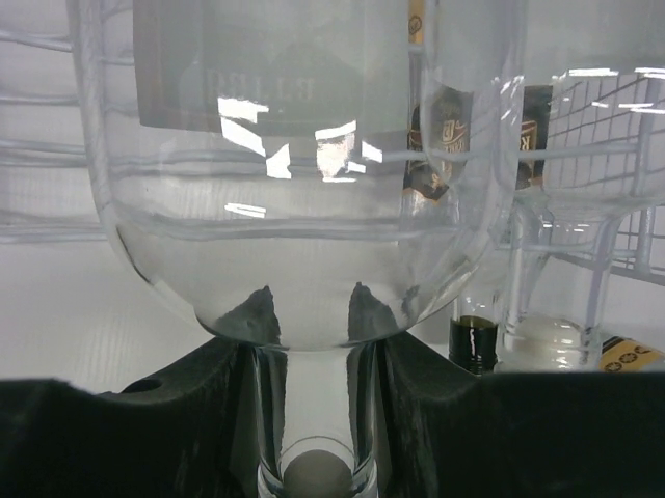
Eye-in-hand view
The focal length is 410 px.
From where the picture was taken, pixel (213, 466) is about 0.073 metres away.
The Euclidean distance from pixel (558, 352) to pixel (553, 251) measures 0.036 metres.
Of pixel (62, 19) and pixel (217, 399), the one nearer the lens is pixel (217, 399).
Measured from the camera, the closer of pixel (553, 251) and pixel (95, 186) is pixel (553, 251).
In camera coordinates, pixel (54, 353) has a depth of 0.289 metres.
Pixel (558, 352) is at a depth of 0.139 metres.
